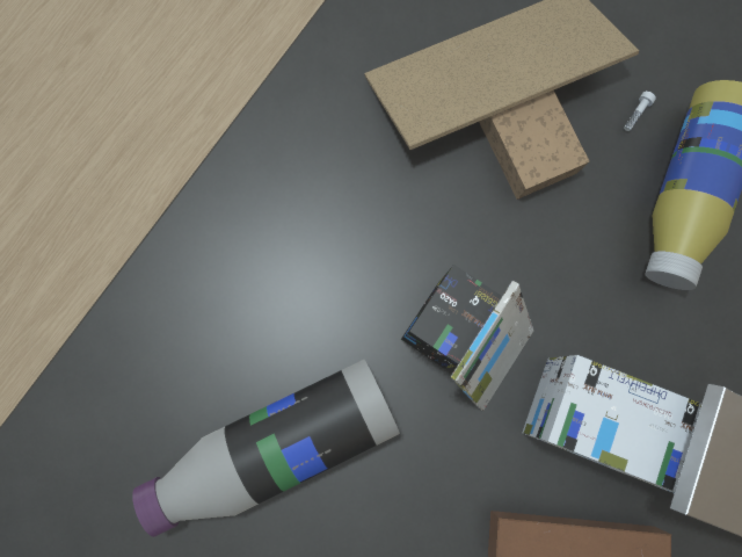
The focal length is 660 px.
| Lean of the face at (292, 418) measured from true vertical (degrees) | 61 |
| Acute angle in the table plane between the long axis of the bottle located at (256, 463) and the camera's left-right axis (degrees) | 26 |
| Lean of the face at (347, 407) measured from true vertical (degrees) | 82 |
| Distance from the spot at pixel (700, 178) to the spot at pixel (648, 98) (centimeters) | 7.4 |
